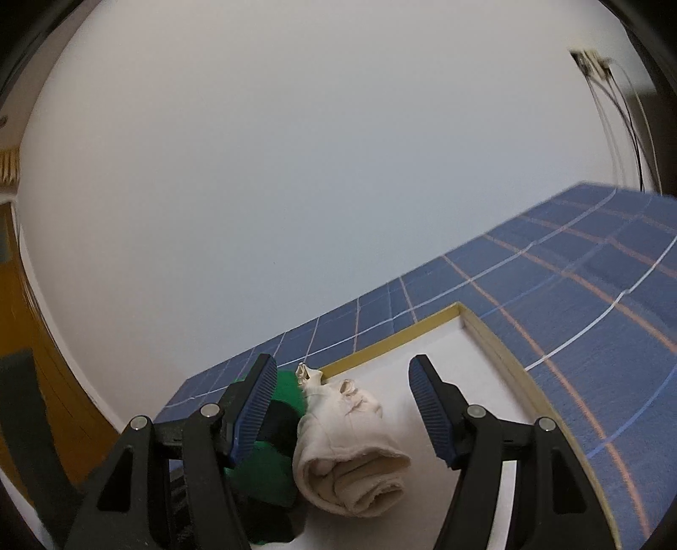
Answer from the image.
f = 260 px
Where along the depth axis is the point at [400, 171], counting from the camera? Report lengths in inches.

around 16.9in

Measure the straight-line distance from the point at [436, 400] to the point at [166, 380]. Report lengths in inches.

around 38.4in

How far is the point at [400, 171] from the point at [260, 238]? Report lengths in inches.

around 12.1in

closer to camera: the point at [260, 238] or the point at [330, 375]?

the point at [330, 375]

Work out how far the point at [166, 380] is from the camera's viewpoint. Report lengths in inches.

around 29.2in

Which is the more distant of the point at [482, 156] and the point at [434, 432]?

the point at [482, 156]

